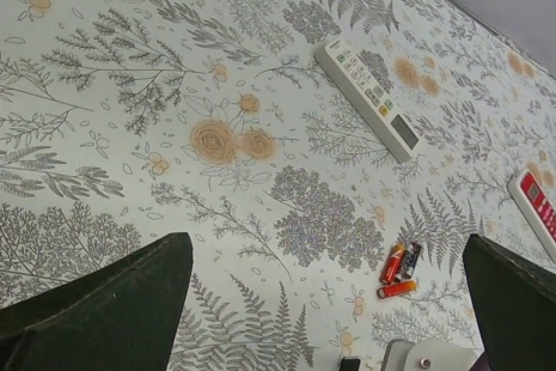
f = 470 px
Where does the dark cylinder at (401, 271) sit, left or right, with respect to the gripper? Right, that's it.
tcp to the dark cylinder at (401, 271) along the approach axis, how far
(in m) It's 0.147 metres.
